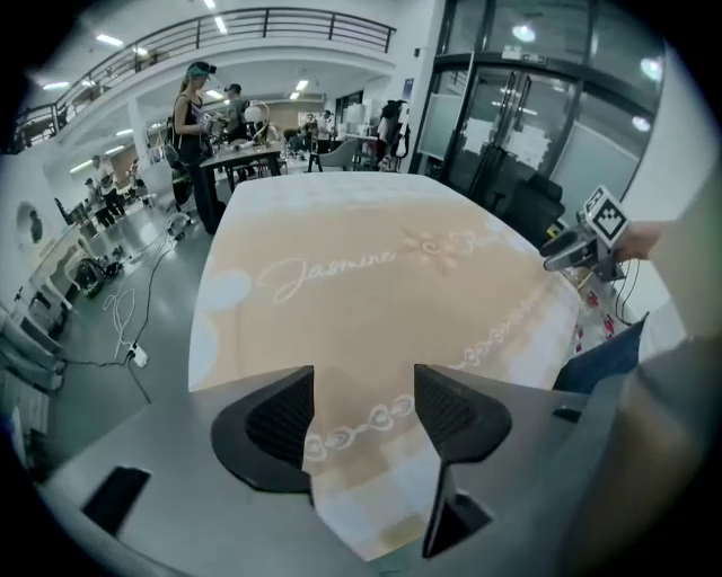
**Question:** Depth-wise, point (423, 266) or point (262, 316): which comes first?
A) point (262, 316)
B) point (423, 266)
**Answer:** A

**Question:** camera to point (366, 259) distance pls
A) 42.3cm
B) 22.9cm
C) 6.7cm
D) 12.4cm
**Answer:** B

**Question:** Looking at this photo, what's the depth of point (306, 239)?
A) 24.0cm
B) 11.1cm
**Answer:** A

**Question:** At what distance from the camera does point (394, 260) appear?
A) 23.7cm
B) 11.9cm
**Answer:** A

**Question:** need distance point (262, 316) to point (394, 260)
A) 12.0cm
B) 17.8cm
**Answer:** B

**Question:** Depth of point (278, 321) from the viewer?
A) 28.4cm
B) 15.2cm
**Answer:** B

